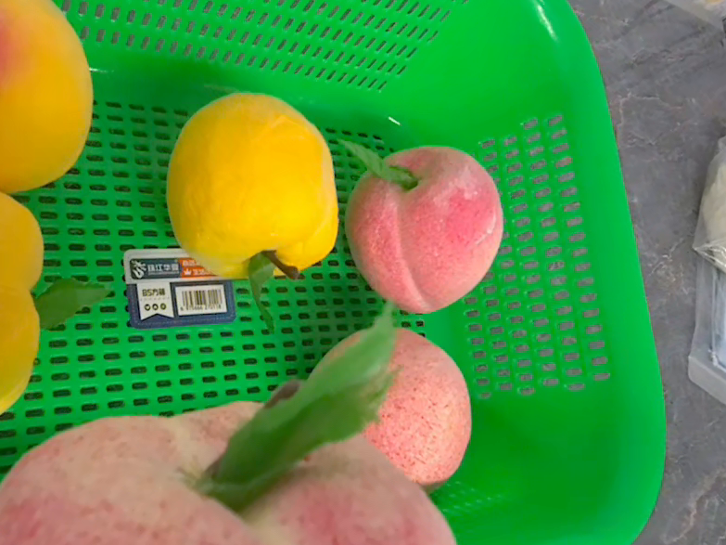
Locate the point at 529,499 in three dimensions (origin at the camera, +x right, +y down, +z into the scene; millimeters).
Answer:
(72, 99, 311)

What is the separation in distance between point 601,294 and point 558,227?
0.038m

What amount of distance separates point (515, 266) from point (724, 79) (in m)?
0.463

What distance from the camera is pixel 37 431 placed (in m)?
0.225

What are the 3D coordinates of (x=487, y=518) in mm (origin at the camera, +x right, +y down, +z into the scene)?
(50, 101, 288)

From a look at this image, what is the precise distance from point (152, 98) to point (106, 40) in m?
0.036

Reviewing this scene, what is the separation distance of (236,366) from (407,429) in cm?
8.3

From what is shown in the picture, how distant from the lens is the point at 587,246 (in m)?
0.346

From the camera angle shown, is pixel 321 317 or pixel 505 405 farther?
pixel 505 405

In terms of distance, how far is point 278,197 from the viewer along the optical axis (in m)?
0.253

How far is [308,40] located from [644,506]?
25.4 centimetres

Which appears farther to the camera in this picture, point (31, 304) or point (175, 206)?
point (175, 206)

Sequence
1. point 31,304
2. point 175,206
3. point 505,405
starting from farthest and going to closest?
point 505,405 > point 175,206 > point 31,304

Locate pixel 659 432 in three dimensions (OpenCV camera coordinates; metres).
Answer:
(0.130, 0.071, 0.330)

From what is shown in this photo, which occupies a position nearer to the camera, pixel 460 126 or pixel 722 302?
pixel 460 126

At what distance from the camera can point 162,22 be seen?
0.898 ft

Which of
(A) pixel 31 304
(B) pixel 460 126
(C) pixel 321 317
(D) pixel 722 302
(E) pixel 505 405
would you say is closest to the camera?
(A) pixel 31 304

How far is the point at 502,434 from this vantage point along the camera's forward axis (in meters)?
0.354

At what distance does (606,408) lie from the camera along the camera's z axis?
0.331 meters

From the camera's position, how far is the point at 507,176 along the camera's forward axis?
0.373 metres

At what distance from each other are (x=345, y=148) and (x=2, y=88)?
20.8cm

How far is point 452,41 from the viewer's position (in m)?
0.362

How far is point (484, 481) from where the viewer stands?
32.4cm
